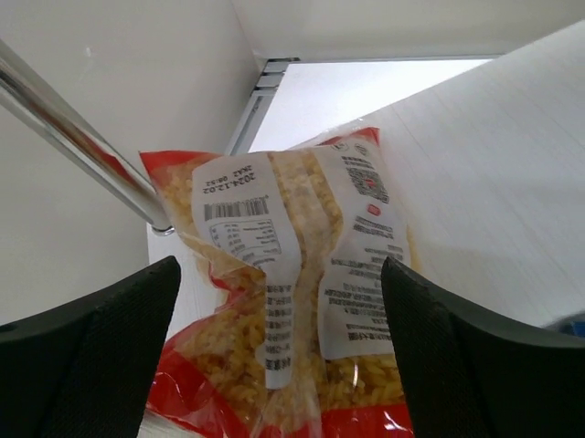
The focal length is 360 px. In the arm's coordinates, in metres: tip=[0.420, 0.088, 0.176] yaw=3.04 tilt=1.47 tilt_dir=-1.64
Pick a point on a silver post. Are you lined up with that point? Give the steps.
Silver post: at (81, 137)
Where the gripper would land if lowered straight down: (285, 274)
Error right in the image ≈ -0.120 m
Error up in the image ≈ 0.089 m
Image right, in the arm's axes = (cos(yaw), sin(yaw)) = (cos(3.04), sin(3.04)) = (-0.995, 0.101)
Image up, in the arm's axes = (-sin(yaw), cos(yaw)) = (-0.101, -0.995)
Move = error right × image right + error up × image up = -0.120 × (-0.995, 0.101) + 0.089 × (-0.101, -0.995) = (0.110, -0.101) m
Target = tip + move = (0.420, 0.088) + (0.110, -0.101) = (0.530, -0.013) m
Distance to move = √(0.110² + (-0.101)²) = 0.149 m
Lined up (within 0.02 m)? 0.149 ≥ 0.02, so no
